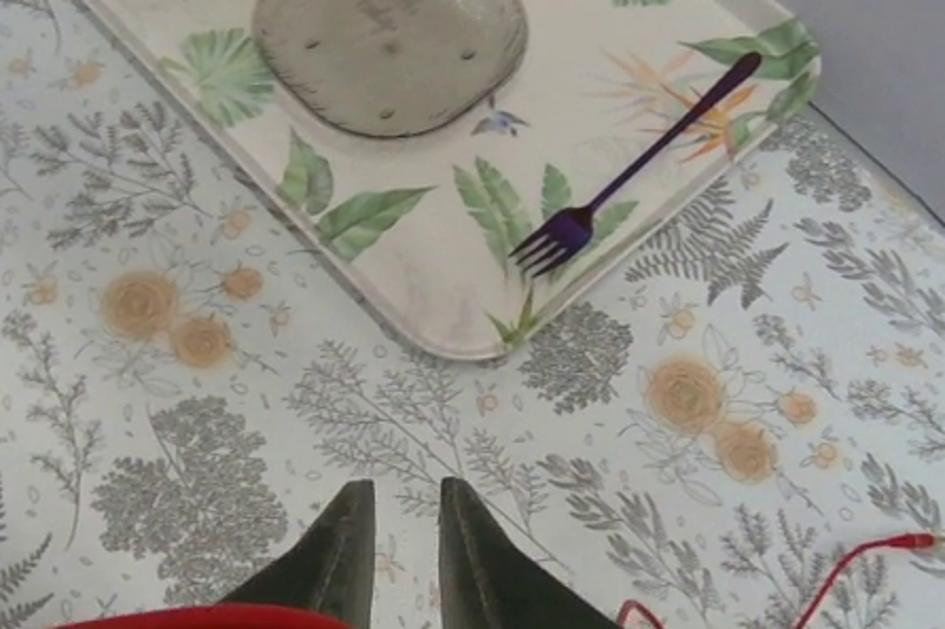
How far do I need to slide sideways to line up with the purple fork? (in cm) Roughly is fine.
right: 8 cm
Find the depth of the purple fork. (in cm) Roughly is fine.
roughly 45 cm
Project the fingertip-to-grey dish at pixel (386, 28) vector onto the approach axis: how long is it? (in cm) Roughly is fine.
roughly 40 cm
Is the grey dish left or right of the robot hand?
left
